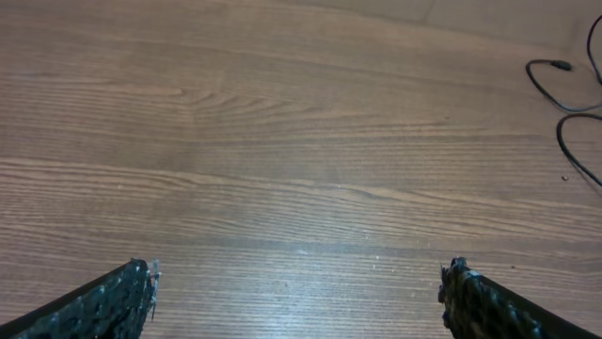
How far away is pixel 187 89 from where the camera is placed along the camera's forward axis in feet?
1.287

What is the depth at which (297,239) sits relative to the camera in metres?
0.313

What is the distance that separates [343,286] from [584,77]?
0.658m

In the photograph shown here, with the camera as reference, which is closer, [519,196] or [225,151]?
[225,151]

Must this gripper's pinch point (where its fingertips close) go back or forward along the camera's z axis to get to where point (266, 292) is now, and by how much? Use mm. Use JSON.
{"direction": "forward", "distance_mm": 185}

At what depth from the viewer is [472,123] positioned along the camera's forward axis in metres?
0.458

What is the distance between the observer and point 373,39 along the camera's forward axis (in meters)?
0.531

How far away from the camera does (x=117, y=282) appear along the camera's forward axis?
79 mm

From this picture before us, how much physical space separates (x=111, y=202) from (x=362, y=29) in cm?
47.5

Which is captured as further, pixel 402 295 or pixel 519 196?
pixel 519 196

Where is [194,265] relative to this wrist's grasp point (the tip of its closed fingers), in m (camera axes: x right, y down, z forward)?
(-0.099, 0.054, 0.186)

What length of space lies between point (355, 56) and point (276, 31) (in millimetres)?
134

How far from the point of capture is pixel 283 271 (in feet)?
0.961

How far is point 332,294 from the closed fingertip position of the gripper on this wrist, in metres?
0.215

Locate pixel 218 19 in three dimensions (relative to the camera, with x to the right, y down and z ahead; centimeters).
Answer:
(-13.2, -23.9, 48.3)

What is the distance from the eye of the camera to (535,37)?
2.018 ft

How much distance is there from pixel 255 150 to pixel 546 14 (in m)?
0.629

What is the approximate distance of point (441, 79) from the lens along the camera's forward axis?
50.4 cm

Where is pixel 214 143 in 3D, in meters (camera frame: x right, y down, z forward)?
(-0.102, -0.031, 0.356)

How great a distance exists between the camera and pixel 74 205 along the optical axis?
11.42 inches

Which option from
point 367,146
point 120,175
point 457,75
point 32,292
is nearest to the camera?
point 32,292

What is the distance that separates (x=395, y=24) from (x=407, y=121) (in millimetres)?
248

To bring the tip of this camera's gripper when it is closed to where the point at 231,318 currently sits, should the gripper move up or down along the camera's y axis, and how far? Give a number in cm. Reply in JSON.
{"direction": "down", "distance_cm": 9.5}

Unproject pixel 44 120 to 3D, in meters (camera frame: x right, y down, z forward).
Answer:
(-0.283, -0.055, 0.333)

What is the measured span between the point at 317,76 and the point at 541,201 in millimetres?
348

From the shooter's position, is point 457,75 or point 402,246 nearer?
point 402,246

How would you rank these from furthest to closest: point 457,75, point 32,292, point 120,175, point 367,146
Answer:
point 457,75 → point 367,146 → point 120,175 → point 32,292
